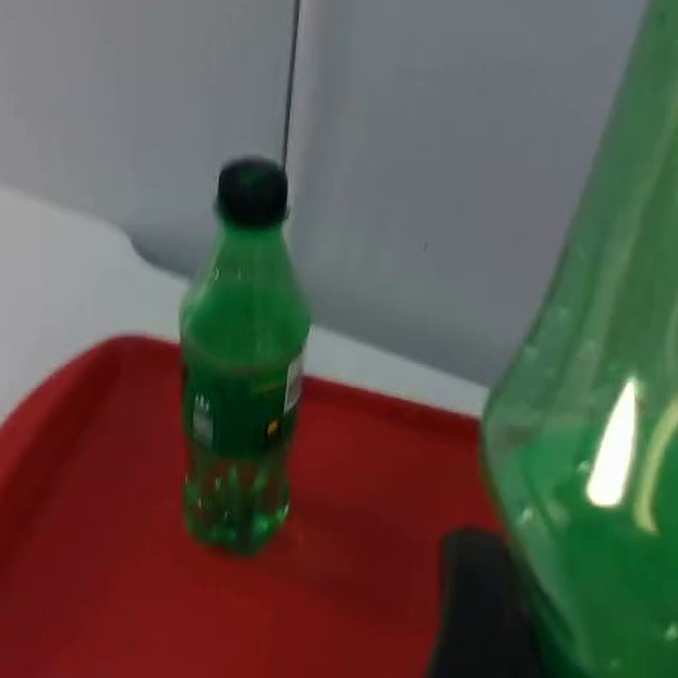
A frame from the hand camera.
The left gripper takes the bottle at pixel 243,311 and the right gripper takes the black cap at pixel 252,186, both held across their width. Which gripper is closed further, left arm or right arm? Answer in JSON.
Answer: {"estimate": "right arm"}
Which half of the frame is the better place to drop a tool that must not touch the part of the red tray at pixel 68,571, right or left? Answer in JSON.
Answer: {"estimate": "right"}
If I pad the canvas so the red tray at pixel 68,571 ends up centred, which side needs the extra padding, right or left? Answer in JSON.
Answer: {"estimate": "left"}
